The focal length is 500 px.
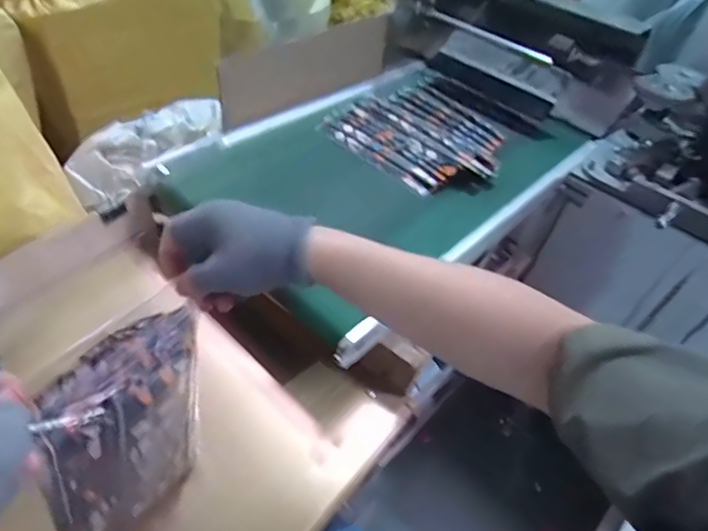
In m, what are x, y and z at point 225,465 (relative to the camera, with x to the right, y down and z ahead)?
(-0.160, 0.248, 0.609)

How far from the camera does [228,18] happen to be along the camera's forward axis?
61.08 inches

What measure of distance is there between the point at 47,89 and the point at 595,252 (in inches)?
46.53

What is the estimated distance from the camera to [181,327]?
1.273ft

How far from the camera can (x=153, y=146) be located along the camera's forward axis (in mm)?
1079

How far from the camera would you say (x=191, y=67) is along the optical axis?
49.96 inches

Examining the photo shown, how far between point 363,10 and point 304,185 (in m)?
1.49

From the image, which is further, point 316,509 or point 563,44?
point 563,44

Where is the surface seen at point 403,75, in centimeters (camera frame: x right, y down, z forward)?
(10.1, -39.8, 105.3)

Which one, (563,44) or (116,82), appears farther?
(116,82)

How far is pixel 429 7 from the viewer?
101.5 centimetres

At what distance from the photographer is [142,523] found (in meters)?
0.50

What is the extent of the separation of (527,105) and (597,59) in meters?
0.14

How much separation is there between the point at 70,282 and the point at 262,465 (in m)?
0.45

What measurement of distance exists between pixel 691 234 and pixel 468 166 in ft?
1.14

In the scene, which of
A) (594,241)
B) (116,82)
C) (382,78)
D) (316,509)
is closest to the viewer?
(316,509)

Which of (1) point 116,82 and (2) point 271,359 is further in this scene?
(1) point 116,82

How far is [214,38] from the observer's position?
48.52 inches

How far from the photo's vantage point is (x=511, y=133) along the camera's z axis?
924 mm

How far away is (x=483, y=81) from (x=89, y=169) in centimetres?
81.2

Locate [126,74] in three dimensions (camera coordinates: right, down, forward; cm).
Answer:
(-59.6, -49.9, 126.5)

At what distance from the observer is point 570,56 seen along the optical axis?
97.7 centimetres

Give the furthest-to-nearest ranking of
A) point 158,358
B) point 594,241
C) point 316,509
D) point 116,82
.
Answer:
point 116,82
point 594,241
point 316,509
point 158,358
